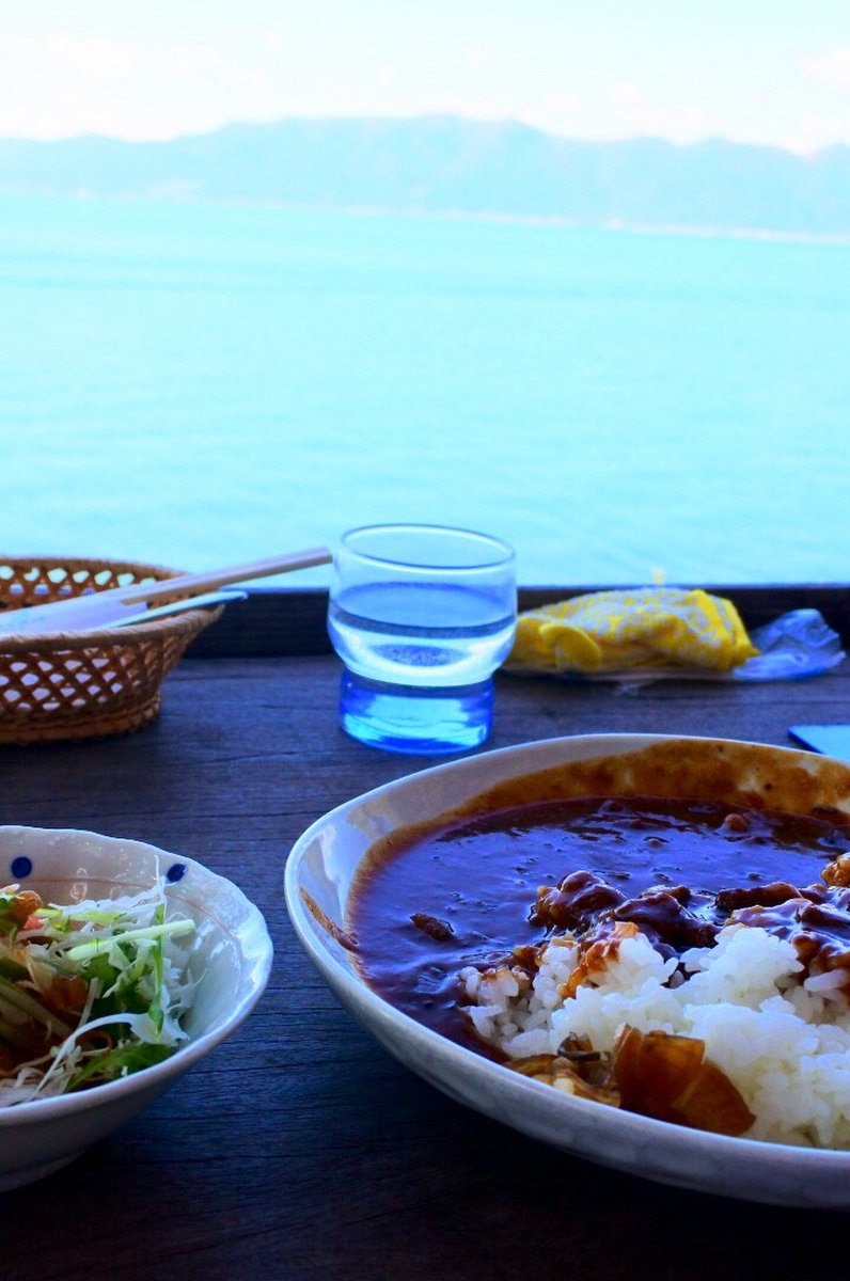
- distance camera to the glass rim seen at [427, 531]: 82 centimeters
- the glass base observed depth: 80 centimeters
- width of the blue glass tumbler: 7 centimeters
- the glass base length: 6 centimeters
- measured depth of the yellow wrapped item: 89 centimeters
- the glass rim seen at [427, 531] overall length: 7 centimeters
